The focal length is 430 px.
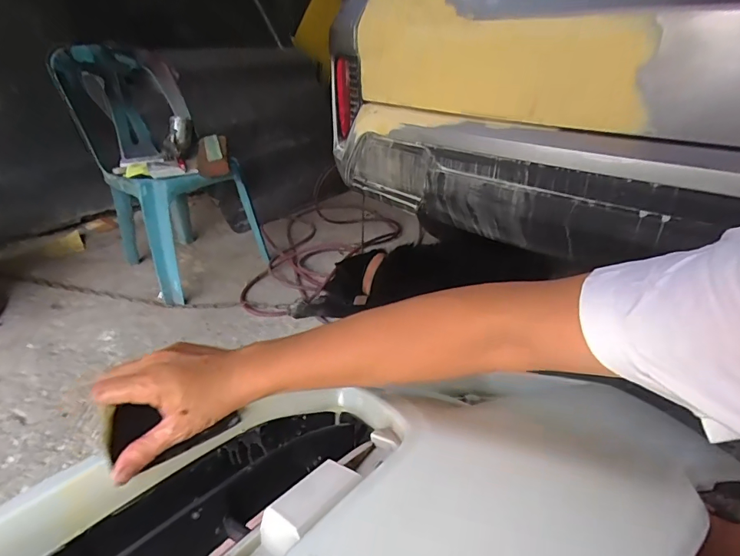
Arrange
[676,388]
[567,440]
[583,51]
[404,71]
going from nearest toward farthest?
1. [676,388]
2. [567,440]
3. [583,51]
4. [404,71]

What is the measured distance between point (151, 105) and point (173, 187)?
18.65 inches

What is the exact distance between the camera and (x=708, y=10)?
0.518m

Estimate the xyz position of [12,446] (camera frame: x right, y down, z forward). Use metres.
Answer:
(-0.780, 0.368, 0.933)

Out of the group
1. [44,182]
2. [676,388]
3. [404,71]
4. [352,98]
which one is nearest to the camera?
[676,388]

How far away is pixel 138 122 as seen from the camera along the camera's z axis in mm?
1505

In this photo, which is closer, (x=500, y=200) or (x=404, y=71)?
(x=500, y=200)

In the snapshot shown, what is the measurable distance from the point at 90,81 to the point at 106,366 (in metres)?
0.948

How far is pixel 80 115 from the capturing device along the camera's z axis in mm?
1335

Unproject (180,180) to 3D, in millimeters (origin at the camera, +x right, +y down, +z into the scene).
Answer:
(-564, -290, 1275)

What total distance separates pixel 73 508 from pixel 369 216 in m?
1.773

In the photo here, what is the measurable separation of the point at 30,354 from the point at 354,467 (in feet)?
4.158

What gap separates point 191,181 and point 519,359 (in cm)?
120.2

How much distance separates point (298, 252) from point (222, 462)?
1.320 meters

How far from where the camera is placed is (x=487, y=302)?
0.358 m

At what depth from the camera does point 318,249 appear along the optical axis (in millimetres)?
1708

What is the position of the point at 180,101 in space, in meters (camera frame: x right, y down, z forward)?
(-0.685, -0.635, 1.541)

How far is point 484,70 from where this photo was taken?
27.25 inches

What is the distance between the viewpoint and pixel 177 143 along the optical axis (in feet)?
4.890

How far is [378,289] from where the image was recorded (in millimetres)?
1333

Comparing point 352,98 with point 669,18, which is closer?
point 669,18

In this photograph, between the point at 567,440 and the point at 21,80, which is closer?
the point at 567,440

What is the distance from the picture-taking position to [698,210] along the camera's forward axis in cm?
55.4
